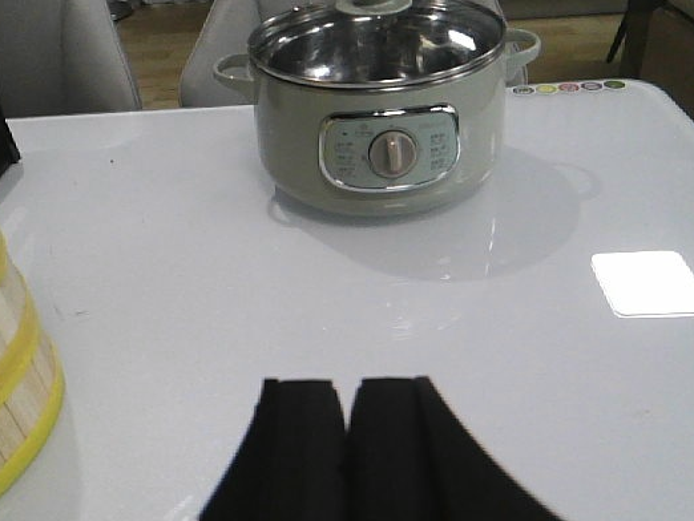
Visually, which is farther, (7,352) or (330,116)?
(330,116)

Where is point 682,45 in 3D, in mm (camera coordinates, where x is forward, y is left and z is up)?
(1439, -730, 467)

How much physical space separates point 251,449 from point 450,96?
0.483 metres

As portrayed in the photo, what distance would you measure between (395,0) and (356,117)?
0.431ft

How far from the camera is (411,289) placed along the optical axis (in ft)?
1.752

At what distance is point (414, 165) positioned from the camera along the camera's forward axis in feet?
1.801

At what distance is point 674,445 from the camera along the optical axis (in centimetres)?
40.5

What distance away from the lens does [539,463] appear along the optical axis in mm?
399

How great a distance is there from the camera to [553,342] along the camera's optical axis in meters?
0.478

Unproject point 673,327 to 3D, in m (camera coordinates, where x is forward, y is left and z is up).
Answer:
(0.485, -0.238, -0.049)

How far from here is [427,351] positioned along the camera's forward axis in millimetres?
474

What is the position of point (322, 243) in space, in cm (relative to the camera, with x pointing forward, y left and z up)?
(59.4, 2.2, 1.5)

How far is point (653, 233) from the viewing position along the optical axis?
0.578 metres

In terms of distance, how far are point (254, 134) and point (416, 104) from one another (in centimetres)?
29.8

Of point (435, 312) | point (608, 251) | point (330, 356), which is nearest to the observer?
point (330, 356)

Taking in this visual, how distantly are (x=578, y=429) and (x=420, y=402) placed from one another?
34.7 cm

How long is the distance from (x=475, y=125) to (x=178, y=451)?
355mm

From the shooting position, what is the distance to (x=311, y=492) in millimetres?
85

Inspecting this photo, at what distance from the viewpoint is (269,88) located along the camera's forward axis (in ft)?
1.845

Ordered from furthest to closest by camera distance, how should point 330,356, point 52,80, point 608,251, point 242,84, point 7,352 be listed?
point 52,80 → point 242,84 → point 608,251 → point 330,356 → point 7,352

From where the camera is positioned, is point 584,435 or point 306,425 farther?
point 584,435

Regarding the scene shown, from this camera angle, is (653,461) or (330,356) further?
(330,356)

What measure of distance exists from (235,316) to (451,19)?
0.336m
